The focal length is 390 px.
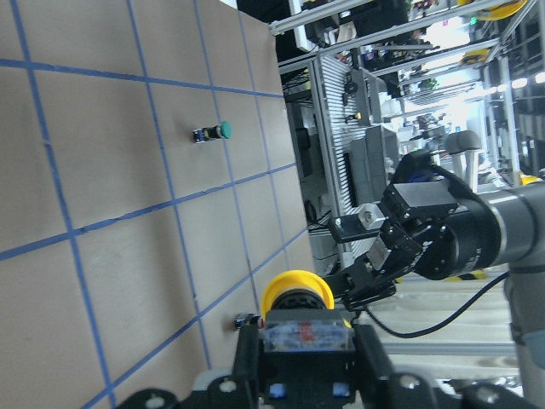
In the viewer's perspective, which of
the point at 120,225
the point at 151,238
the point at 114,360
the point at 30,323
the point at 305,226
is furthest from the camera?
the point at 305,226

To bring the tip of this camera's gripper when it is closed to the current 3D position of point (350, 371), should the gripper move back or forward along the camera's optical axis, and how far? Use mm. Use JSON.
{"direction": "back", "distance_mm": 20}

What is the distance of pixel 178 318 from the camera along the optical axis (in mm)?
751

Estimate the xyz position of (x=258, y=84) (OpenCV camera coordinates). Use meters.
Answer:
(-0.051, -0.376, 1.222)

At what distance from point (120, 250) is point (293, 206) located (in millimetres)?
780

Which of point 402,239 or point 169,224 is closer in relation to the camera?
point 402,239

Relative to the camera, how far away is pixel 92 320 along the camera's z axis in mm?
579

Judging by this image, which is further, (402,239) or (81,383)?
(81,383)

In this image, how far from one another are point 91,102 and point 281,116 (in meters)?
0.805

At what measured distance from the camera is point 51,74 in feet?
1.860

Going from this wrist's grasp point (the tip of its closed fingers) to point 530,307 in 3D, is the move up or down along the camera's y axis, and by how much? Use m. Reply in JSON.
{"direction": "down", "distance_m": 0.049}

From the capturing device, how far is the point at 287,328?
15.2cm

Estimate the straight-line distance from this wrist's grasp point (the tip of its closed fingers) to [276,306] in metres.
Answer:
0.031

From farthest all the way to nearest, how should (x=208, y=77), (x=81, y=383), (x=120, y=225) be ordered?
(x=208, y=77) > (x=120, y=225) > (x=81, y=383)

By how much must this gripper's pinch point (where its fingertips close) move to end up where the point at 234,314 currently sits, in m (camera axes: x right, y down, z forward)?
(-0.108, 0.201, 0.778)

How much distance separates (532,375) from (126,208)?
24.56 inches

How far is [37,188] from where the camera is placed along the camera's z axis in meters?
0.527

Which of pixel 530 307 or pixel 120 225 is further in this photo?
pixel 120 225

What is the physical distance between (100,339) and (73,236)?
0.522 ft

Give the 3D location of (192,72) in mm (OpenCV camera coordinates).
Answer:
(-187, -303, 892)

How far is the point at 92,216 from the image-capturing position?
601 millimetres

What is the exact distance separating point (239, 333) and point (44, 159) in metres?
0.508

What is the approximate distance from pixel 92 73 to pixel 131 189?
196 mm

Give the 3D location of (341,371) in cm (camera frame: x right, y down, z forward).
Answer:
(2.3, 5.9, 14.0)

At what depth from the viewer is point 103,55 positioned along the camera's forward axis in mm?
661

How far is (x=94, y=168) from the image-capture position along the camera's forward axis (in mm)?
616

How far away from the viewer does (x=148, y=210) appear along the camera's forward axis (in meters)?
0.715
